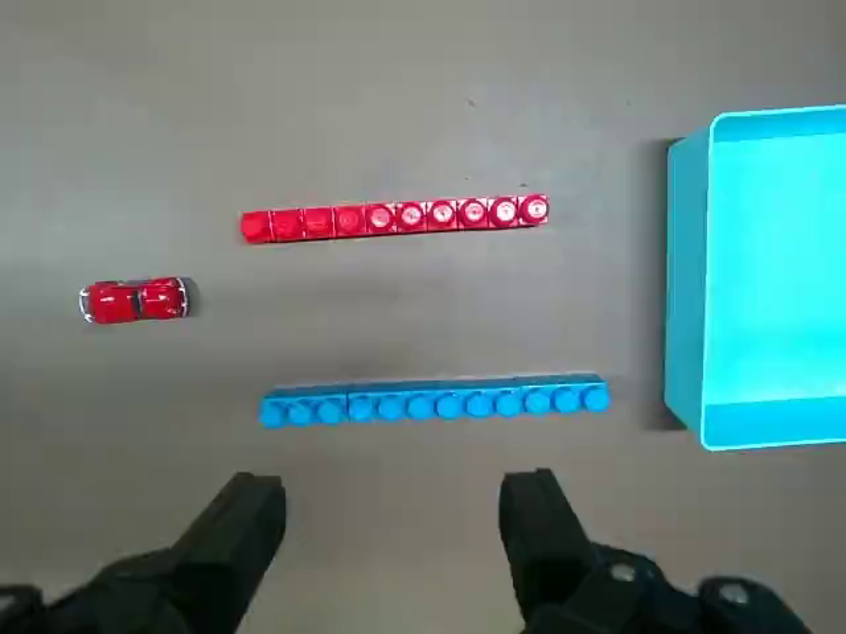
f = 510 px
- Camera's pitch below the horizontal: 81 degrees
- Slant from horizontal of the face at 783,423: 86 degrees
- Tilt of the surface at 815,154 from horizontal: 1 degree
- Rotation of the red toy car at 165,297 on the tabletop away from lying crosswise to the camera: 3 degrees
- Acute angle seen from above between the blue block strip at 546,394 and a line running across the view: 3 degrees
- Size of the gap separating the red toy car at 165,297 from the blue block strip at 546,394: 4.9 in
